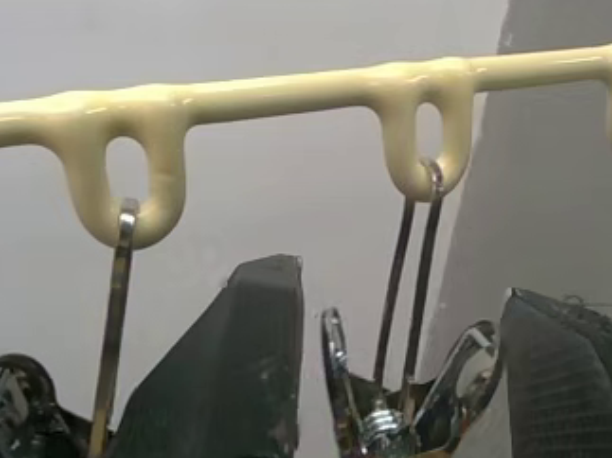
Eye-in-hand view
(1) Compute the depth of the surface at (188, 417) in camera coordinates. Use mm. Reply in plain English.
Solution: It's roughly 68 millimetres from the lens.
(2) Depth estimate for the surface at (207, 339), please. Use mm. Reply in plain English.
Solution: Somewhere near 80 millimetres.
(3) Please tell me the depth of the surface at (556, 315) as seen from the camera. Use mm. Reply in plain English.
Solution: 87 millimetres from the camera.
